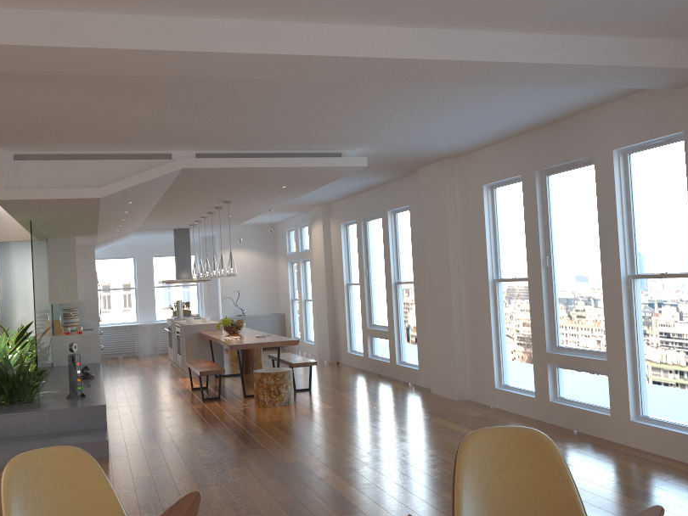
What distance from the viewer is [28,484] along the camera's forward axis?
128 inches

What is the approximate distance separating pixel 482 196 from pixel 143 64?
478cm

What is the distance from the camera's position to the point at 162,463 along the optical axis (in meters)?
6.12

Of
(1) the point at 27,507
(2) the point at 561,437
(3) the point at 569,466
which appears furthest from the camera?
(2) the point at 561,437

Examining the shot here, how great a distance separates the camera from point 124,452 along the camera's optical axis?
6.60m

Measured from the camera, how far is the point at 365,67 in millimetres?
4270

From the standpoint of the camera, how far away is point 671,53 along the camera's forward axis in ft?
15.5

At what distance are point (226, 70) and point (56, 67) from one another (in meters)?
0.89

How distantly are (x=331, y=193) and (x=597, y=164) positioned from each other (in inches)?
219

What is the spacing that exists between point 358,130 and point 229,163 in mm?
1301

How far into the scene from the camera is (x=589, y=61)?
453 cm

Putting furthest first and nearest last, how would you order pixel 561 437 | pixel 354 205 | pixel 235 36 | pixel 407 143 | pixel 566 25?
pixel 354 205
pixel 407 143
pixel 561 437
pixel 566 25
pixel 235 36

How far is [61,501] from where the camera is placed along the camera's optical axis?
3305 millimetres

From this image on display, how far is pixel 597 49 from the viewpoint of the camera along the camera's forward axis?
4.55 metres

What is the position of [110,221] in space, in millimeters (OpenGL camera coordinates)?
(-2965, 470, -9474)

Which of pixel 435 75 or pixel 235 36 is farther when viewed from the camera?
pixel 435 75

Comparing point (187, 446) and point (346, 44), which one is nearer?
point (346, 44)

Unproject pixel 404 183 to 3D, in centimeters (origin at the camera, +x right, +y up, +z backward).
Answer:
(79, 97, -990)

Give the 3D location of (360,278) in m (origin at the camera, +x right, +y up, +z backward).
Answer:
(0.25, -0.32, -11.66)

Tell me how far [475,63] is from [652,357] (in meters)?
2.87

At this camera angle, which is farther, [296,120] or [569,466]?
[296,120]

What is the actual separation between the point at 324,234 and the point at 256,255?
12.9 ft

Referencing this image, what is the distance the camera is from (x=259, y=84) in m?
4.80
